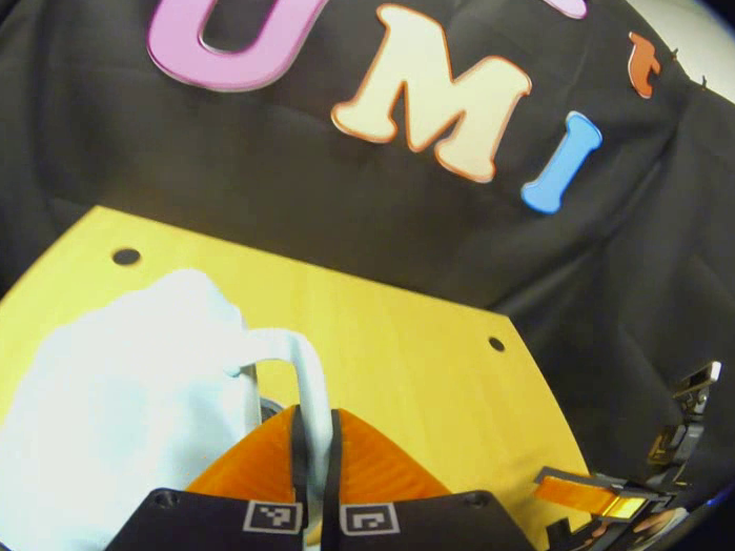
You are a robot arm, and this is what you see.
### I'd like to know the distance between the surface at (501, 307) and the surface at (331, 206).
A) 1.396m B) 0.405m C) 0.612m D) 0.924m
C) 0.612m

### The surface at (329, 433) to the surface at (468, 209), how far?
A) 0.379m B) 0.658m
B) 0.658m

### The surface at (89, 217) is how far from the camera?
A) 1.202m B) 0.509m C) 0.782m
B) 0.509m

### How far away from the viewer does the surface at (501, 307) sit?
A) 0.562m B) 0.939m
B) 0.939m

